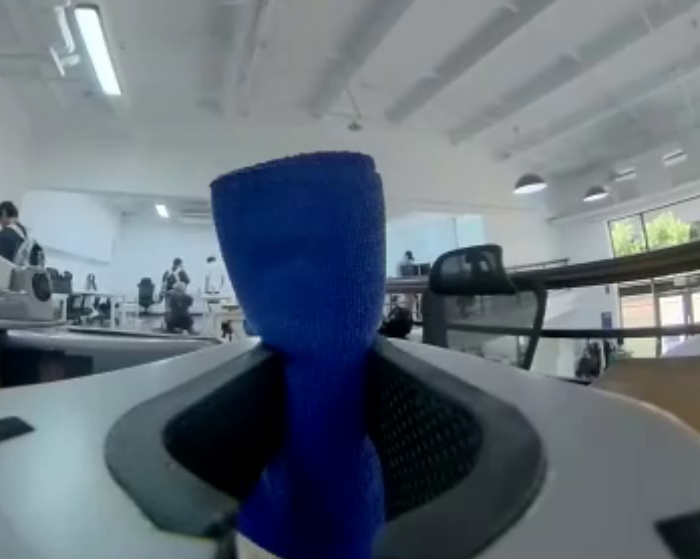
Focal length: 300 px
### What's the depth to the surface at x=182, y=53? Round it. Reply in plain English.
The surface at x=182, y=53 lies at roughly 2.3 meters from the camera.

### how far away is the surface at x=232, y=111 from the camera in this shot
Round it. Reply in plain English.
The distance from the camera to the surface at x=232, y=111 is 3.4 meters.

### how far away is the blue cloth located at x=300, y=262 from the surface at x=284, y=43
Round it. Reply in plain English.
Between the surface at x=284, y=43 and the blue cloth located at x=300, y=262, the distance is 3.5 meters.

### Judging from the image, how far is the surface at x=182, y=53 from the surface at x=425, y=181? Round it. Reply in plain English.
The real-world distance between the surface at x=182, y=53 and the surface at x=425, y=181 is approximately 4.2 meters.

